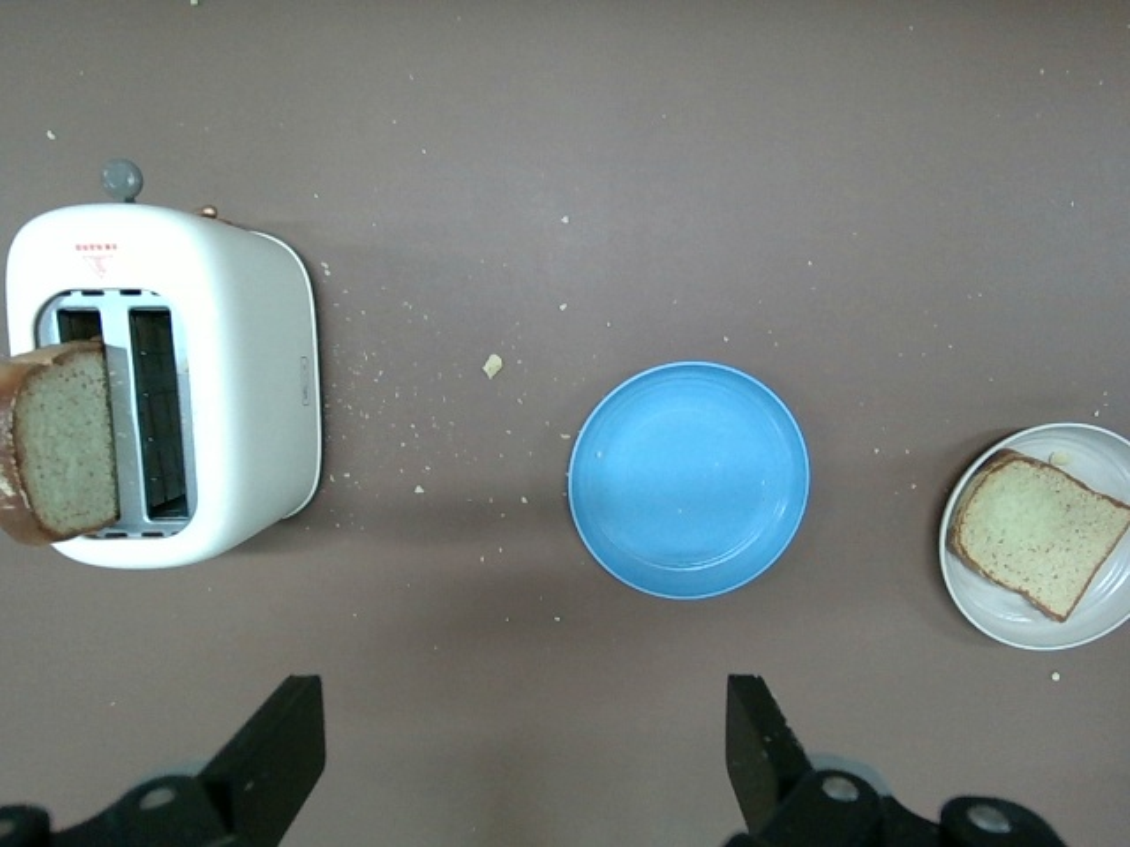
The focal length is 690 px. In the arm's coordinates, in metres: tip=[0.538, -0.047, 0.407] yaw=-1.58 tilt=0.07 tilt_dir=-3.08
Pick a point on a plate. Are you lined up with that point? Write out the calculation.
Plate: at (689, 468)
Where the gripper would land: (555, 427)
Error right in the image ≈ 0.111 m
Error up in the image ≈ -0.037 m
Image right, in the arm's axes = (cos(yaw), sin(yaw)) = (cos(-1.58), sin(-1.58)) = (-0.009, -1.000)
Image up, in the arm's axes = (-sin(yaw), cos(yaw)) = (1.000, -0.009)
Move = error right × image right + error up × image up = 0.111 × (-0.009, -1.000) + (-0.037) × (1.000, -0.009) = (-0.038, -0.111) m
Target = tip + move = (0.538, -0.047) + (-0.038, -0.111) = (0.500, -0.158) m
Distance to move = √((-0.038)² + (-0.111)²) = 0.117 m
Lined up (within 0.02 m)? 0.117 ≥ 0.02, so no
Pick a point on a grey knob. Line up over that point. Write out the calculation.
Grey knob: at (124, 180)
Where the gripper would land: (555, 427)
Error right in the image ≈ -0.253 m
Error up in the image ≈ 0.178 m
Image right, in the arm's axes = (cos(yaw), sin(yaw)) = (cos(-1.58), sin(-1.58)) = (-0.009, -1.000)
Image up, in the arm's axes = (-sin(yaw), cos(yaw)) = (1.000, -0.009)
Move = error right × image right + error up × image up = -0.253 × (-0.009, -1.000) + 0.178 × (1.000, -0.009) = (0.180, 0.251) m
Target = tip + move = (0.538, -0.047) + (0.180, 0.251) = (0.718, 0.204) m
Distance to move = √(0.180² + 0.251²) = 0.309 m
Lined up to begin with (within 0.02 m)? 0.309 ≥ 0.02, so no
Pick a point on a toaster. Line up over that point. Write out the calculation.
Toaster: at (198, 304)
Where the gripper would land: (555, 427)
Error right in the image ≈ -0.206 m
Error up in the image ≈ 0.103 m
Image right, in the arm's axes = (cos(yaw), sin(yaw)) = (cos(-1.58), sin(-1.58)) = (-0.009, -1.000)
Image up, in the arm's axes = (-sin(yaw), cos(yaw)) = (1.000, -0.009)
Move = error right × image right + error up × image up = -0.206 × (-0.009, -1.000) + 0.103 × (1.000, -0.009) = (0.105, 0.205) m
Target = tip + move = (0.538, -0.047) + (0.105, 0.205) = (0.643, 0.158) m
Distance to move = √(0.105² + 0.205²) = 0.230 m
Lined up to begin with (within 0.02 m)? 0.230 ≥ 0.02, so no
